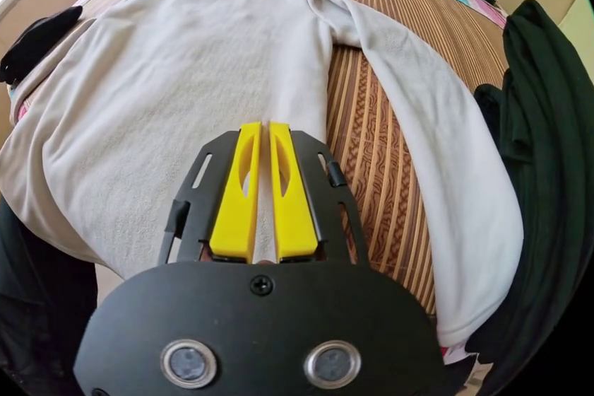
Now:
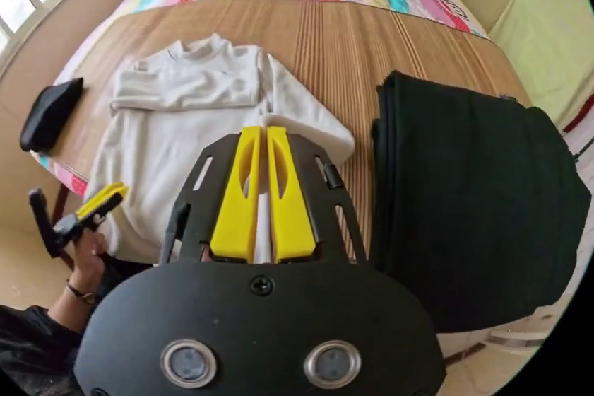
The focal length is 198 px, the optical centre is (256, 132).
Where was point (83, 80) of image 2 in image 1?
[82, 10]
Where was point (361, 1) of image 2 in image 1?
out of view
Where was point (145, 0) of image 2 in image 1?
out of view
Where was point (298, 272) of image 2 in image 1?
on the gripper
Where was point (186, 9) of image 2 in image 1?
out of view
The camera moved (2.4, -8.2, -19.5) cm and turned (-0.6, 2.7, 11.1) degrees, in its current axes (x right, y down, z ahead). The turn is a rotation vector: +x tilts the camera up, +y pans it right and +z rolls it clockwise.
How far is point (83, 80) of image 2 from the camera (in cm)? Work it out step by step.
Match in image 1: (82, 10)
Lens distortion: too large to triangulate
Depth ≈ 59.6 cm
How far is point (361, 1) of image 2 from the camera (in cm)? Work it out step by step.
Match in image 1: out of view, so can't triangulate
Depth ≈ 60.2 cm
